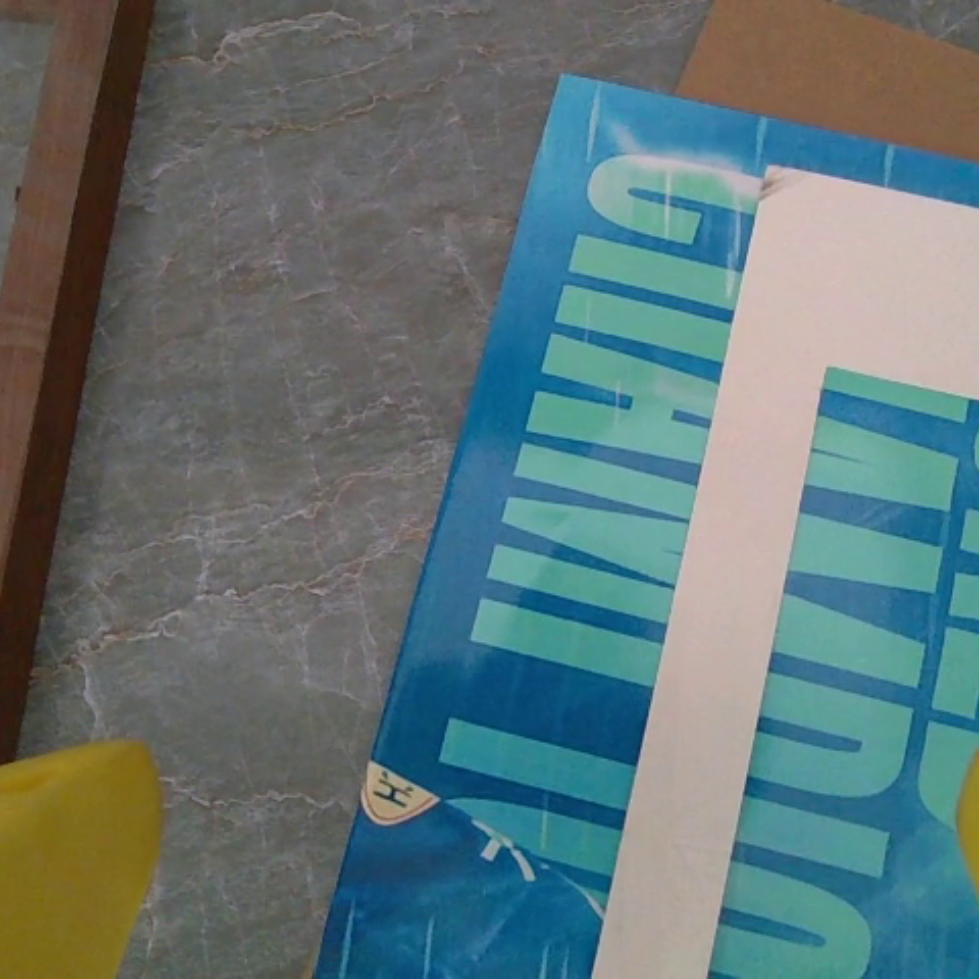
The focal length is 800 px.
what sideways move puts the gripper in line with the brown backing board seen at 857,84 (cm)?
Right by 8.0 cm.
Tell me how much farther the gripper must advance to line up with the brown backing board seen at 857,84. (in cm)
16.9 cm.
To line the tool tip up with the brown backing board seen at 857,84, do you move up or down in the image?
Up.
